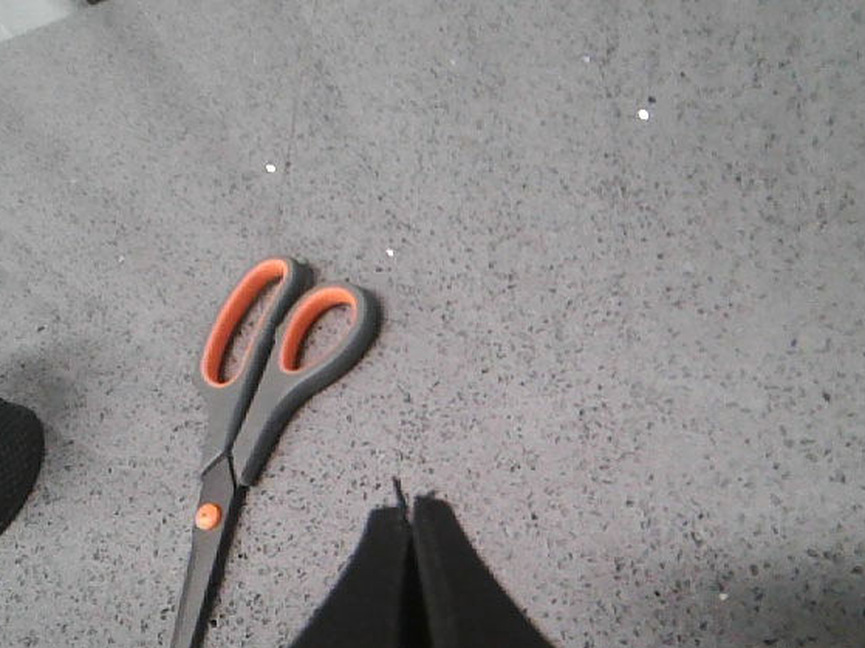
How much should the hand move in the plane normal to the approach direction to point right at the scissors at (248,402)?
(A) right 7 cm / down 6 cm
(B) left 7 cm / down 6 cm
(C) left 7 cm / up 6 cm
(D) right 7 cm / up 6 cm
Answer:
B
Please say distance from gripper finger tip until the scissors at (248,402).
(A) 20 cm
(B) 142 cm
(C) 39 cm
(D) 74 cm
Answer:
A
